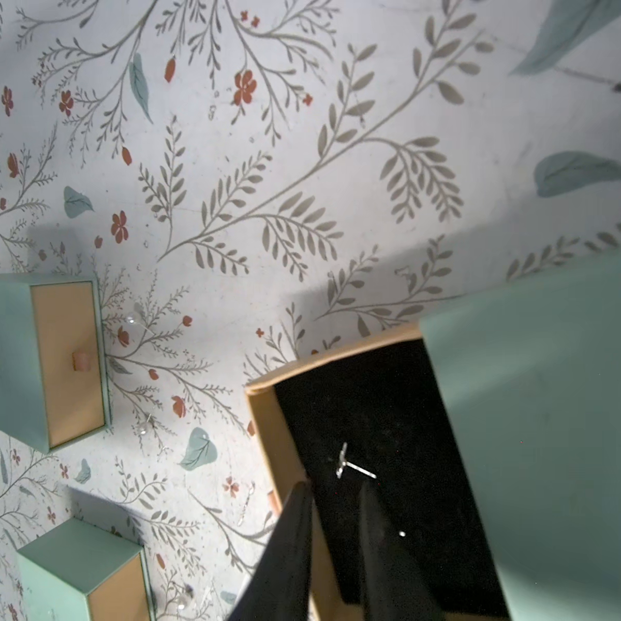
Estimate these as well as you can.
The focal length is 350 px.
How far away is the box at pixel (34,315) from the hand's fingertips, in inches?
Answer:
The box at pixel (34,315) is 7.6 in away.
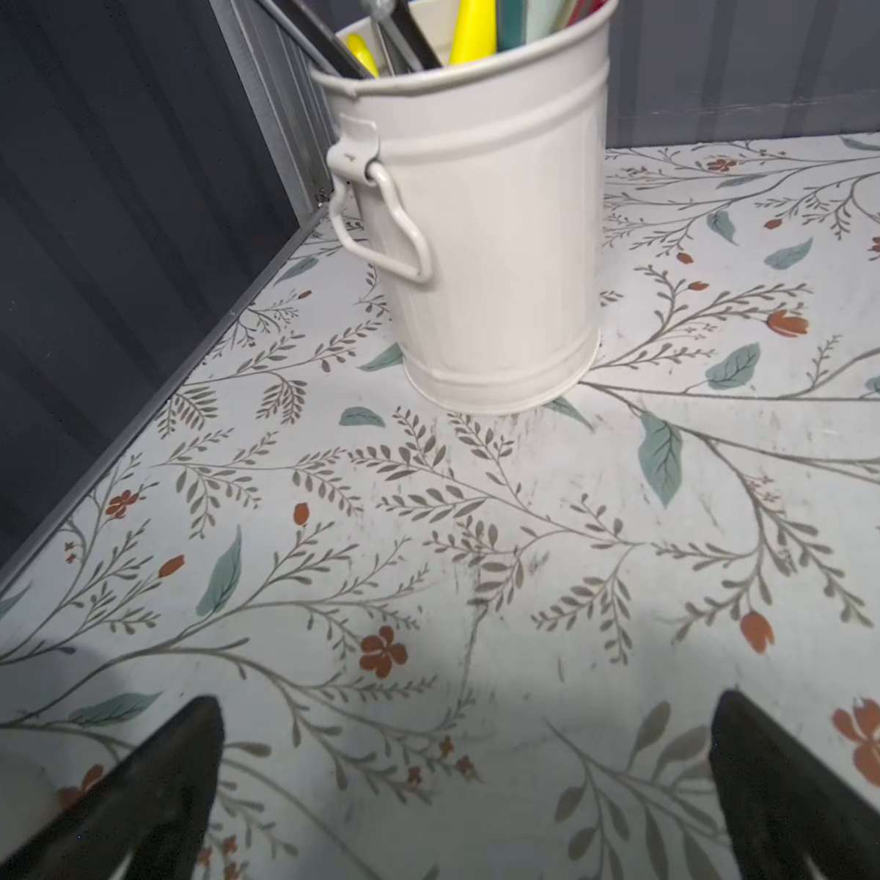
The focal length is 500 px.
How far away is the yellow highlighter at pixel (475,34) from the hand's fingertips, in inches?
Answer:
The yellow highlighter at pixel (475,34) is 7.6 in away.
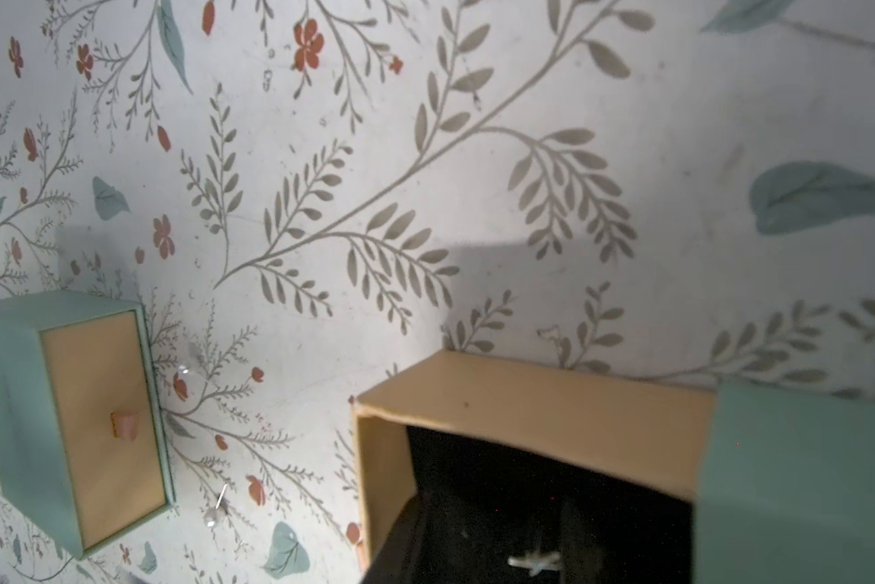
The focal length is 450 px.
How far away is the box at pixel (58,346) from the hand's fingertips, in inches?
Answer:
The box at pixel (58,346) is 7.5 in away.
